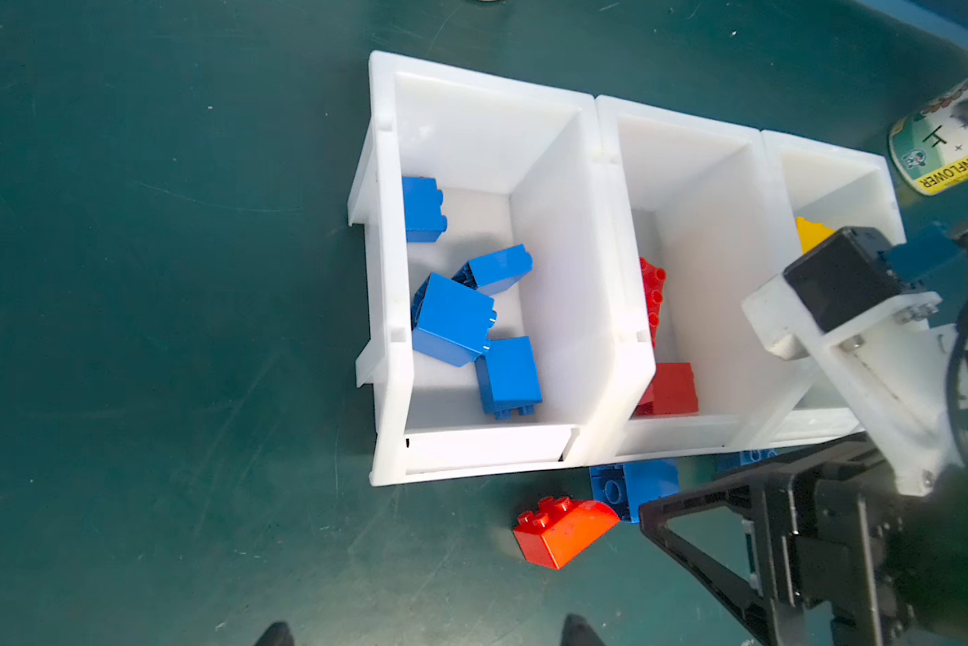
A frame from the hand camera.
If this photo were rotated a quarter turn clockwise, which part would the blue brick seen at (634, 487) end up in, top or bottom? Bottom
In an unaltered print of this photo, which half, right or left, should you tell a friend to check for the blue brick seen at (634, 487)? Right
